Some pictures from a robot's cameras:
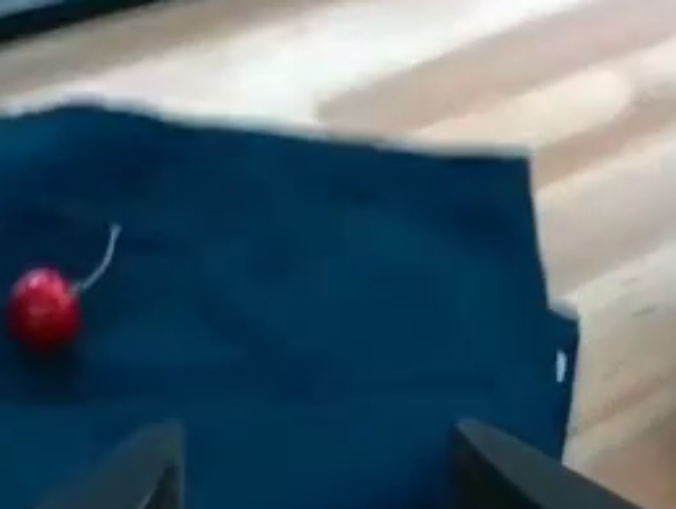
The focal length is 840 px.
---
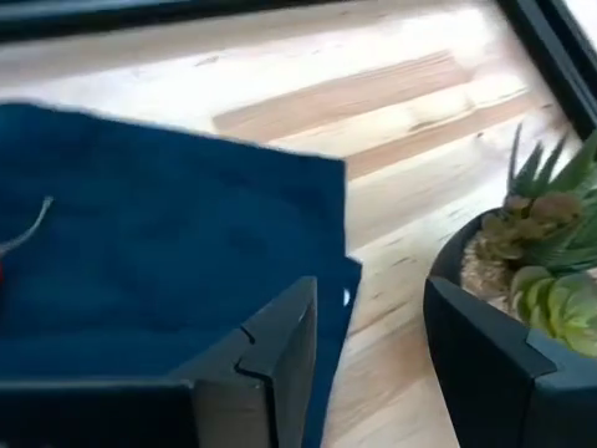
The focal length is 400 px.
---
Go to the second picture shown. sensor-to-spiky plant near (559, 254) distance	19.8 centimetres
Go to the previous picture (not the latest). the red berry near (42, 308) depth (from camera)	25.6 centimetres
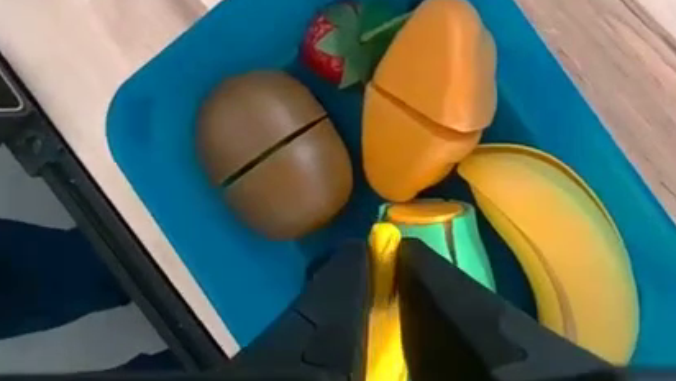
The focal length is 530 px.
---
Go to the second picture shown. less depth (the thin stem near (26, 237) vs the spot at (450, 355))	the spot at (450, 355)
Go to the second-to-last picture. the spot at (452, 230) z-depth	28.3 centimetres
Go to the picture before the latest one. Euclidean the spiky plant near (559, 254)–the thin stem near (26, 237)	26.5 centimetres
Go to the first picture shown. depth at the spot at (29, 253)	27.5 centimetres
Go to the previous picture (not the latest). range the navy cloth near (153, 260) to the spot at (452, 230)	19.8 centimetres
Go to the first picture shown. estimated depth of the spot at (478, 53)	38.5 centimetres
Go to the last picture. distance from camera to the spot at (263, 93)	18.4 centimetres
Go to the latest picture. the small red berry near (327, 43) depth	17.8 centimetres
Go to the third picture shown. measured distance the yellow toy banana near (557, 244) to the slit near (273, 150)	10.1 centimetres
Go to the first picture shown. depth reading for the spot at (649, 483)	29.9 centimetres
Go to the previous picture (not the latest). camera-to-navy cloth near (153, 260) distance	21.4 centimetres
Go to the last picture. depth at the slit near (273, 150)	18.6 centimetres
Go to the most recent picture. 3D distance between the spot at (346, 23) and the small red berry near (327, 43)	0.9 centimetres
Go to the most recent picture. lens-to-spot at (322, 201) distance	18.5 centimetres
